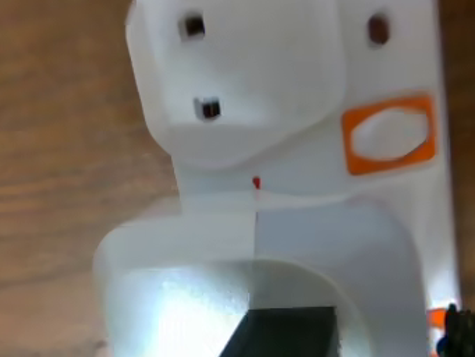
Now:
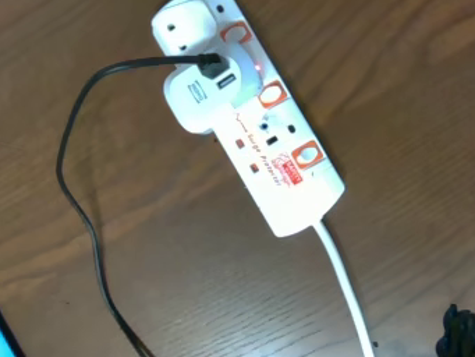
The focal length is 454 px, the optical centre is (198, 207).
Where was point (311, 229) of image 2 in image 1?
out of view
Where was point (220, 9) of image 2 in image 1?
[379, 24]
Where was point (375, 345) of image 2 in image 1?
out of view
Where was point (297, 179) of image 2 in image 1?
out of view
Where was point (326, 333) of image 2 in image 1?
out of view
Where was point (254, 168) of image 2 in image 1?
out of view
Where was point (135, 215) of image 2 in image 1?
out of view
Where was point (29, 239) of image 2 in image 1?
out of view
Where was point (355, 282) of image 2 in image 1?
out of view
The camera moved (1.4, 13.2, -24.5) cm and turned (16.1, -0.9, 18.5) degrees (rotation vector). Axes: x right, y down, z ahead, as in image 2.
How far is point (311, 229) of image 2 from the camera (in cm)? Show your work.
Same point in image 1: out of view, so can't triangulate
Depth by eye ≈ 37.3 cm
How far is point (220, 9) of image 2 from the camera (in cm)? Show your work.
Same point in image 1: (379, 24)
Lens distortion: small
Without the rotation = (379, 24) rotated by (-16.1, 0.9, -18.5) degrees = (329, 114)
Disparity in x = 329 - 220 = 109 px
Pixels from centre = 329 - 198 = 131 px
Depth = (focal length * move right - pixels from centre * move ahead) / disparity = (454 * 1.4 - 131 * (-24.5)) / 109 = (635.6 - (-3209.5)) / 109 = 3845.1 / 109 = 35.3 cm
